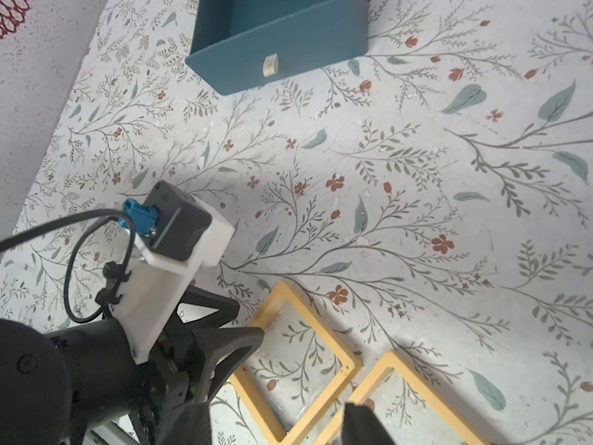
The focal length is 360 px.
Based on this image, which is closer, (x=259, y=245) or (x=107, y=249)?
(x=259, y=245)

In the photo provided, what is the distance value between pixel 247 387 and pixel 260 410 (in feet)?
0.072

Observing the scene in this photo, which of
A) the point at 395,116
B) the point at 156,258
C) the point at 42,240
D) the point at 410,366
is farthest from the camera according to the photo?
the point at 42,240

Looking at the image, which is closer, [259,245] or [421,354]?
[421,354]

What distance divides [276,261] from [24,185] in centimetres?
62.9

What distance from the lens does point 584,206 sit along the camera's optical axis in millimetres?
248

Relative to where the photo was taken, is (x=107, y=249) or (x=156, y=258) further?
(x=107, y=249)

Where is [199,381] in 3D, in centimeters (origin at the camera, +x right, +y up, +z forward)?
(-5.8, -8.8, 20.9)

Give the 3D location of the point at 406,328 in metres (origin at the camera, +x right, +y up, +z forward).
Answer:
(0.081, -0.074, 0.274)

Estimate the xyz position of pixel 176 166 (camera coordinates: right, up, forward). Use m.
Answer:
(-0.152, 0.066, 0.444)

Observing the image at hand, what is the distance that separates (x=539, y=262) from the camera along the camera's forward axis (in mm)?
250

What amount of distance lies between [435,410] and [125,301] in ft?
0.689

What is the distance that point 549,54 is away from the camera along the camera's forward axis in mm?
285

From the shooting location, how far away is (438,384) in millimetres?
255

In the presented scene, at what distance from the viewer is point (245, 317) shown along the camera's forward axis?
1.101 ft

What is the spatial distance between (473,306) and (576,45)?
0.643ft

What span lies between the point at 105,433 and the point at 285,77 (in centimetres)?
40.8

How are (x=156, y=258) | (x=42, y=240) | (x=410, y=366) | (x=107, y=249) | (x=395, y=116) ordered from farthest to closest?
(x=42, y=240), (x=107, y=249), (x=395, y=116), (x=410, y=366), (x=156, y=258)

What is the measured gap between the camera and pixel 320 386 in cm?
28.9

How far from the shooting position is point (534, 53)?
29.0 cm

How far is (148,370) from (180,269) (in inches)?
2.44

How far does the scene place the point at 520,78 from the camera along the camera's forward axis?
290mm

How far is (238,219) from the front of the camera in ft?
1.229
